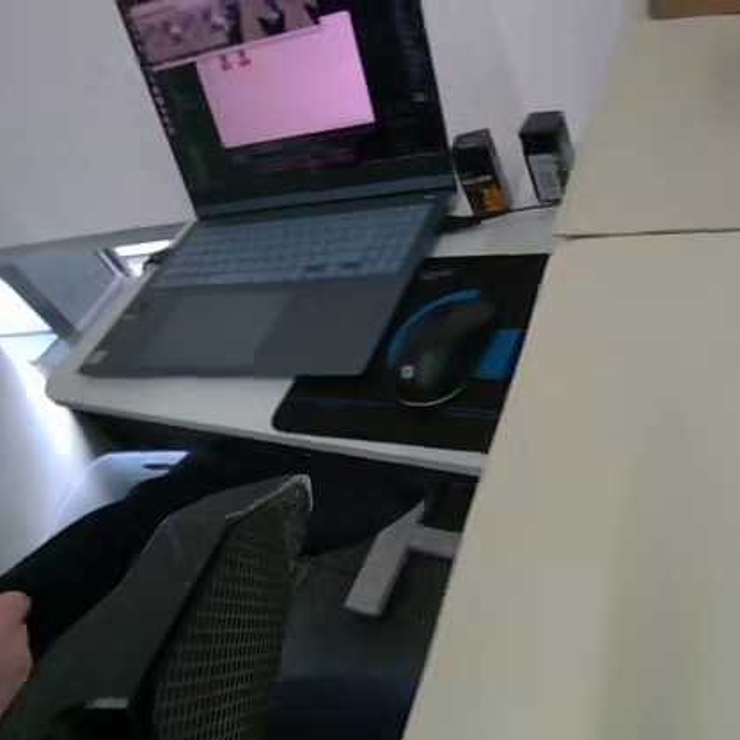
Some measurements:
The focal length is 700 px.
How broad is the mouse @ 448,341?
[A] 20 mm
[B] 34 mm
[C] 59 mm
C
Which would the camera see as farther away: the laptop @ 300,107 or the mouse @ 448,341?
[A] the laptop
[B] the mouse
A
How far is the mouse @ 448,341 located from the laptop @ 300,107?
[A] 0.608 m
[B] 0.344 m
B
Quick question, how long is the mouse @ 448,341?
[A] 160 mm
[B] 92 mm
B
